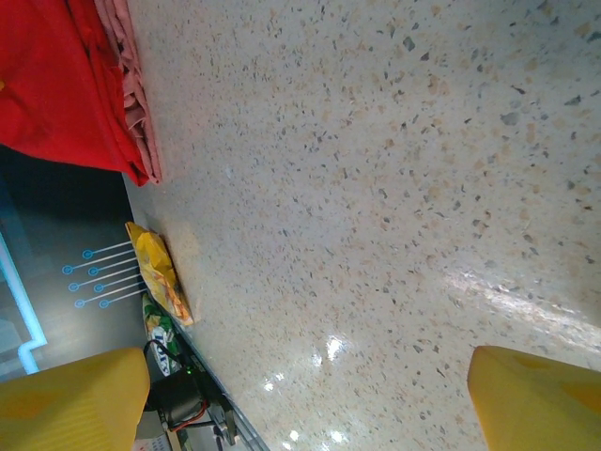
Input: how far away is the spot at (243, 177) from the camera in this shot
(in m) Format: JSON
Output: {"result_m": 0.24}
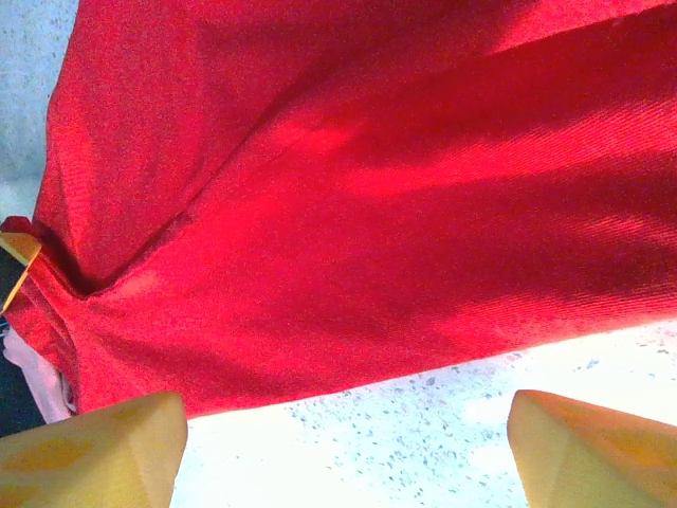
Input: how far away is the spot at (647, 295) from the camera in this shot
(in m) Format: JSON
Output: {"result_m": 0.09}
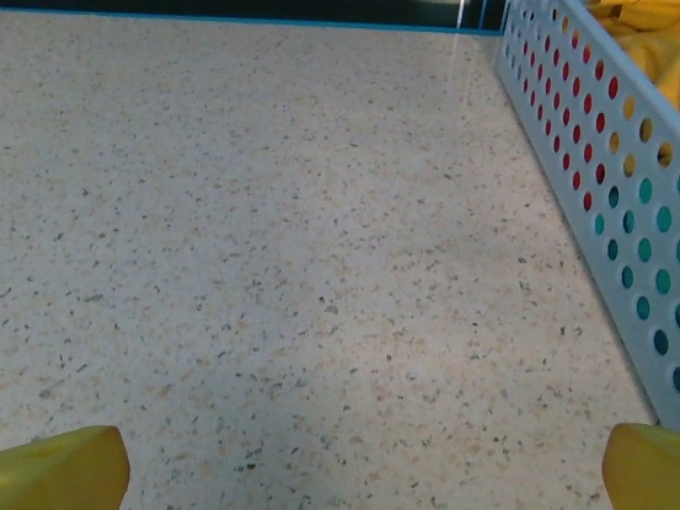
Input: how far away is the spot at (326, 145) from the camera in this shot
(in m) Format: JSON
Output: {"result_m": 0.28}
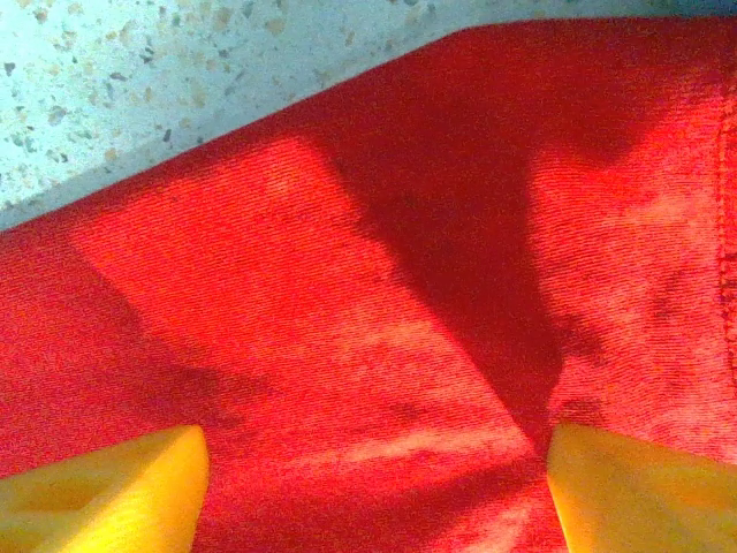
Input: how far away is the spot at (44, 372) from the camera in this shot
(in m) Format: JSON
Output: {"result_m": 0.10}
